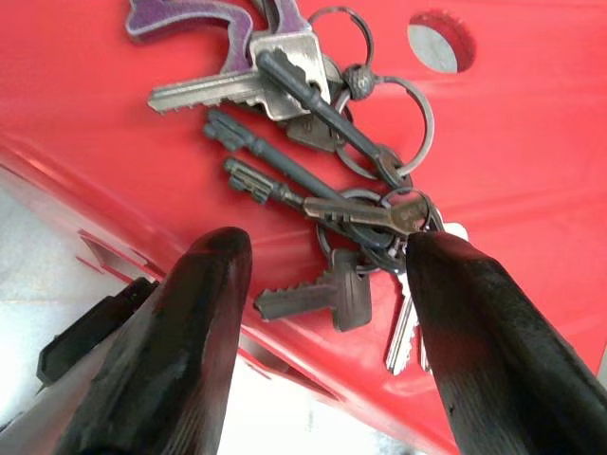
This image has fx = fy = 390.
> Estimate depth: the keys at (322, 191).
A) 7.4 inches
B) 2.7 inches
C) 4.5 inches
C
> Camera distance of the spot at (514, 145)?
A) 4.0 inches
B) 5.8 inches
B
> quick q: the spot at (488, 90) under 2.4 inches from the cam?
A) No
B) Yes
A
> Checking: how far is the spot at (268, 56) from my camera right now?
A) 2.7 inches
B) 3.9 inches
B
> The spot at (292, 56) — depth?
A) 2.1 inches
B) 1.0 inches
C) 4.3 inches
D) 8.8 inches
C
